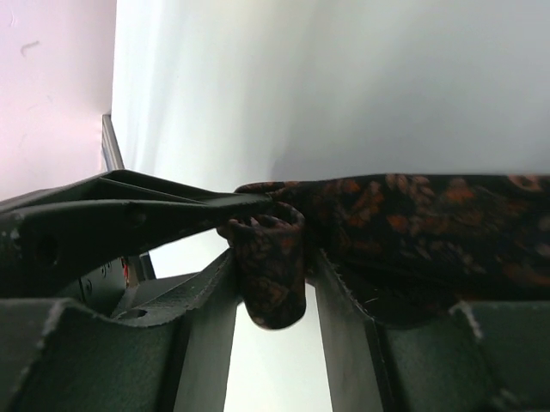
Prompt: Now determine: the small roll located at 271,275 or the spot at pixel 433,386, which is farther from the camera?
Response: The small roll located at 271,275.

